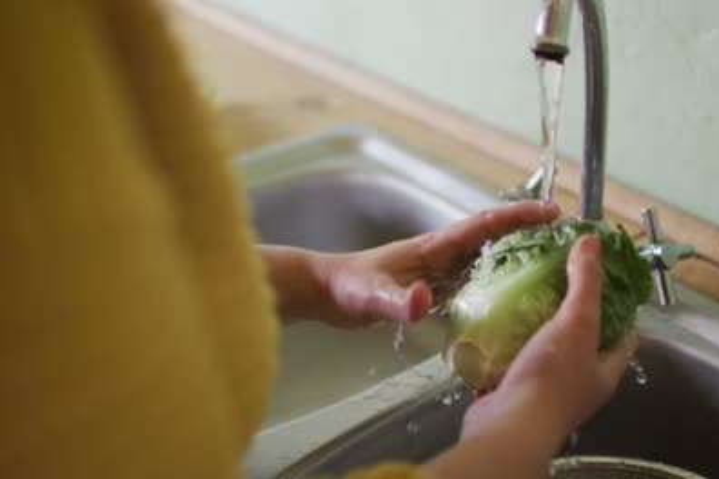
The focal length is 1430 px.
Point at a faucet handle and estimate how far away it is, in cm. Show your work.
Pixel: (661, 256)
Endpoints: (652, 207), (672, 303)
Size in the image = √((672 − 652)² + (303 − 207)²) = 98 px
Physical size ≈ 7.3 cm
Depth = focal length × physical size / size in the image = 1430 × 7.3 / 98 = 106.5 cm
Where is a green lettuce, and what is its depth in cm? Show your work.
Pixel: (536, 294)
Endpoints: (453, 334), (636, 249)
Size in the image = √((636 − 453)² + (334 − 249)²) = 202 px
Physical size ≈ 13.3 cm
Depth = focal length × physical size / size in the image = 1430 × 13.3 / 202 = 94.2 cm
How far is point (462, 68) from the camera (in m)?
1.341
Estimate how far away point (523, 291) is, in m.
0.935
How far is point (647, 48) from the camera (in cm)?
114.9
